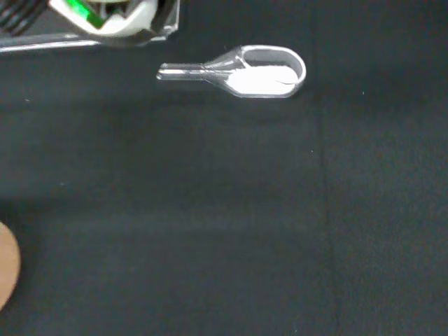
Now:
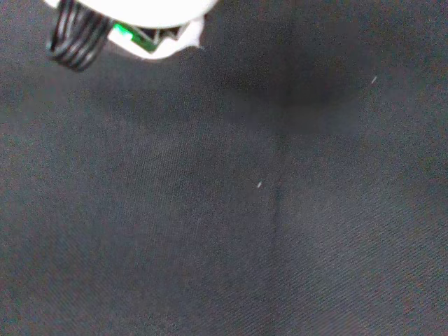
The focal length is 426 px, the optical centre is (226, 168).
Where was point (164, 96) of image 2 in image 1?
[255, 114]
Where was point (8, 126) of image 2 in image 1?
[181, 139]
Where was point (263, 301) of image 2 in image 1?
[323, 203]
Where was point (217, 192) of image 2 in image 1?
[292, 157]
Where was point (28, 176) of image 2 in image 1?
[197, 161]
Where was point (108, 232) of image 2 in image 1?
[243, 182]
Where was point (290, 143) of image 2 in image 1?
[325, 128]
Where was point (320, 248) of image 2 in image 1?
[348, 177]
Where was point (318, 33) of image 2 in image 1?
[331, 67]
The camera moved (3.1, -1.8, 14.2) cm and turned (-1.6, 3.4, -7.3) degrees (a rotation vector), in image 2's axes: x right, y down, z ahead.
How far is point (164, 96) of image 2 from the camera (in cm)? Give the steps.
In image 1: (255, 114)
Lens distortion: small
Without the rotation = (255, 114) rotated by (1.6, -3.4, 7.3) degrees = (237, 105)
Disparity in x = 237 − 164 = 73 px
Pixels from centre = 237 − 226 = 11 px
Depth = (focal length × move right − pixels from centre × move ahead) / disparity = (426 × 3.1 − 11 × 14.2) / 73 = (1320.6 − 156.2) / 73 = 1164.4 / 73 = 16.0 cm
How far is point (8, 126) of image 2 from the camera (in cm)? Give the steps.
In image 1: (181, 139)
Lens distortion: small
Without the rotation = (181, 139) rotated by (1.6, -3.4, 7.3) degrees = (160, 120)
Disparity in x = 160 − 8 = 152 px
Pixels from centre = 160 − 226 = -66 px
Depth = (focal length × move right − pixels from centre × move ahead) / disparity = (426 × 3.1 − (-66) × 14.2) / 152 = (1320.6 − (-937.2)) / 152 = 2257.8 / 152 = 14.9 cm
